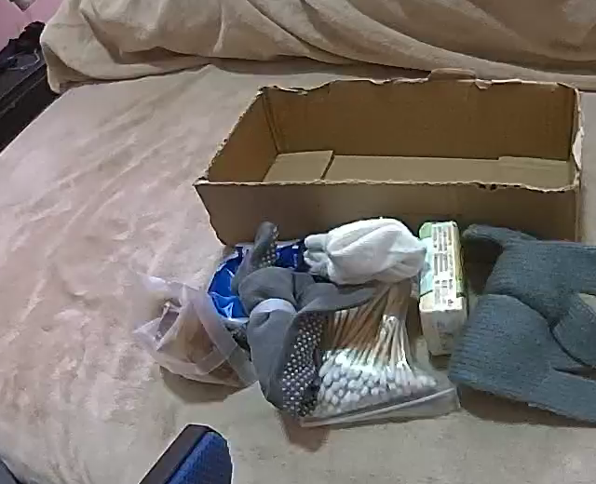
Tell me the distance from the viewpoint to the empty cardboard box @ 385,199. Maybe 13.4 inches.
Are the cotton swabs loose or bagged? in a clear bag
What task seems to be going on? packing items into a box
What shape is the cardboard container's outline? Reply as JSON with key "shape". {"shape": "rectangular"}
The blue packet @ 225,292 vs the point at 51,305: is the first one nearer the camera? Answer yes or no. Yes
